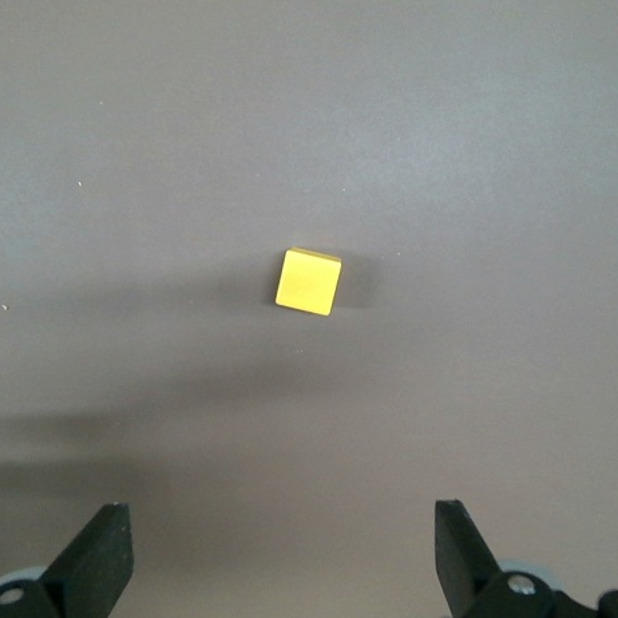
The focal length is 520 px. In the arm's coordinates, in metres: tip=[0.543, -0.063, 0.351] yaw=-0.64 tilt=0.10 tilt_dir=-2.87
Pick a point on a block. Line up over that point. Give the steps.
Block: pixel (309, 273)
Going straight down, the gripper lands at: (325, 312)
Gap right in the picture: about -0.012 m
Gap up in the picture: about 0.045 m
Picture right, in the arm's axes = (cos(yaw), sin(yaw)) = (cos(-0.64), sin(-0.64)) = (0.802, -0.597)
Picture up, in the arm's axes = (-sin(yaw), cos(yaw)) = (0.597, 0.802)
Move = gap right * picture right + gap up * picture up = -0.012 * (0.802, -0.597) + 0.045 * (0.597, 0.802) = (0.017, 0.043) m
Goal = tip + move = (0.543, -0.063) + (0.017, 0.043) = (0.560, -0.020) m
Distance to move = sqrt(0.017^2 + 0.043^2) = 0.046 m
Lined up before the move (within 0.02 m)? 0.046 >= 0.02, so no
